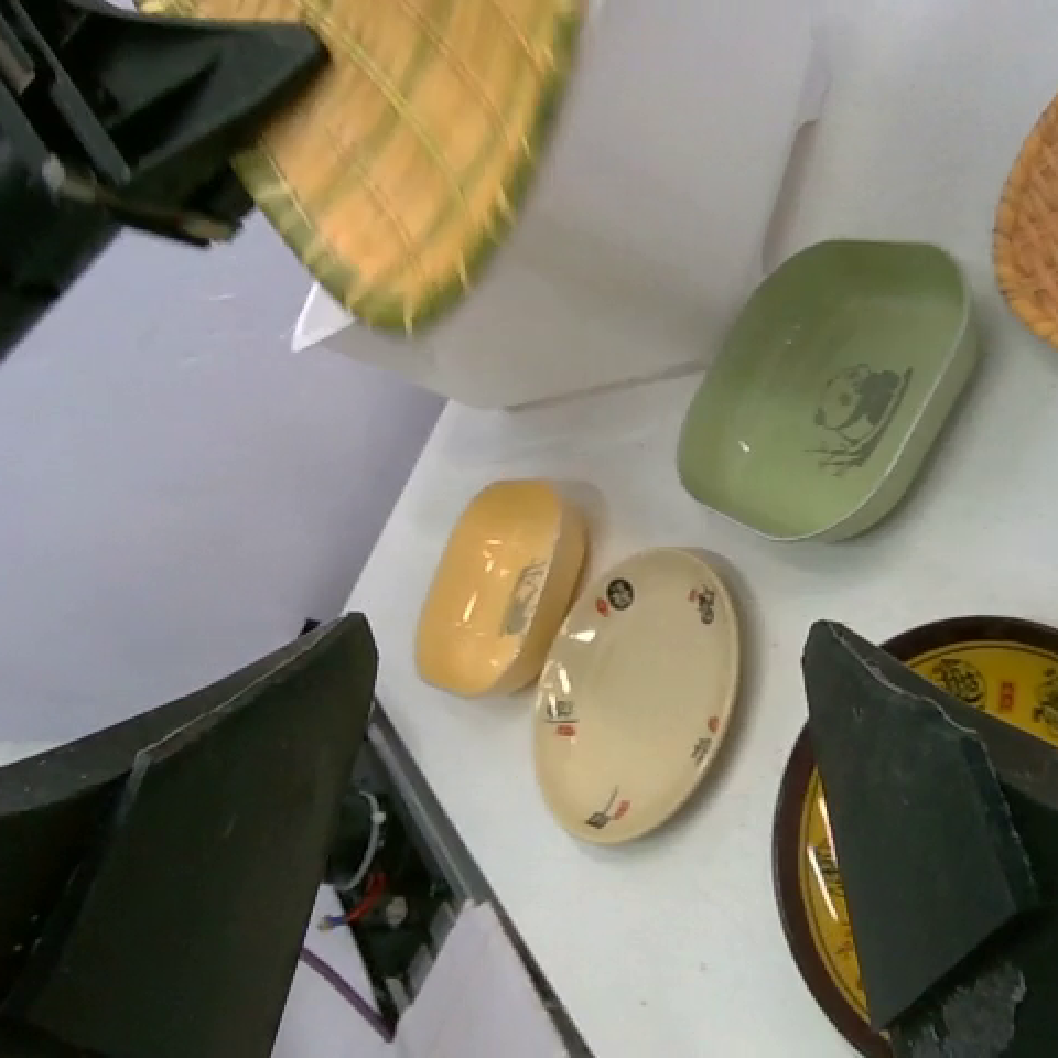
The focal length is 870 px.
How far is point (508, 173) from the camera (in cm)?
25.3
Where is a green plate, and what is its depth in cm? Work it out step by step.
Location: (840, 369)
Edge pixels: (753, 527), (910, 245)
Apparent size = √((910 - 753)² + (527 - 245)²) = 323 px
Real size ≈ 14.3 cm
Depth = focal length · real size / apparent size = 870 · 14.3 / 323 = 38.5 cm
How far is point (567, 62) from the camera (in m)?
0.248
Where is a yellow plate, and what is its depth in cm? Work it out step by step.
Location: (514, 556)
Edge pixels: (460, 693), (544, 484)
Apparent size = √((544 - 460)² + (693 - 484)²) = 225 px
Real size ≈ 14.5 cm
Depth = focal length · real size / apparent size = 870 · 14.5 / 225 = 56.1 cm
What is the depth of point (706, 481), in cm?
43.4
